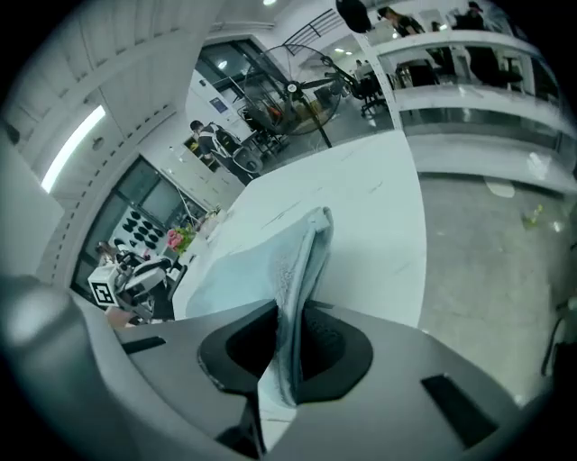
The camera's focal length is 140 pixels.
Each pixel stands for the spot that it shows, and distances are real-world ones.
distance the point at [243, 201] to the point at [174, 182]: 108 in
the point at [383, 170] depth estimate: 8 in
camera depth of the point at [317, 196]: 11 in
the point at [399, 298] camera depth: 4 in
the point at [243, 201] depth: 22 in
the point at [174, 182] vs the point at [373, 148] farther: the point at [174, 182]
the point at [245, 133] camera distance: 116 in
